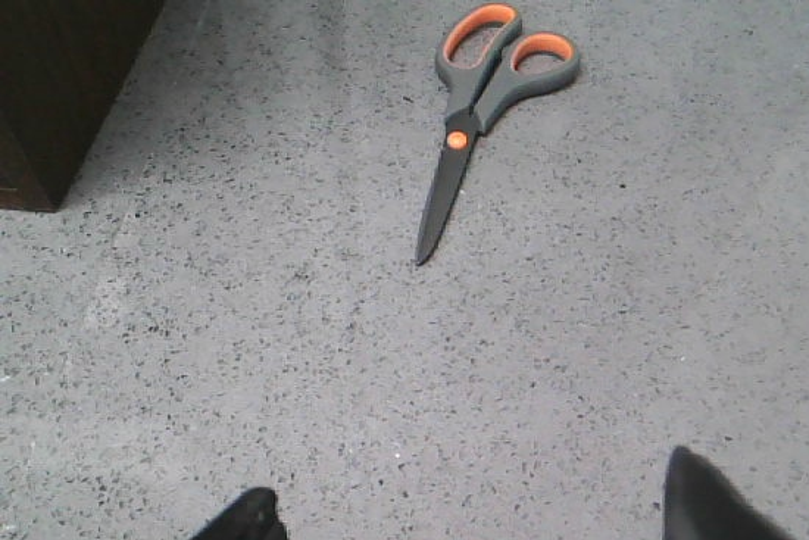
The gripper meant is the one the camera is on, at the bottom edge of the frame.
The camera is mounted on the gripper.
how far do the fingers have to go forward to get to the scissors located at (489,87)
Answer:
0.319 meters
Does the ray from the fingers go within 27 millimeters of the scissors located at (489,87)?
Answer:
nope
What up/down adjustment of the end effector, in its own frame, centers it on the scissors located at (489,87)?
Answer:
0.059 meters up
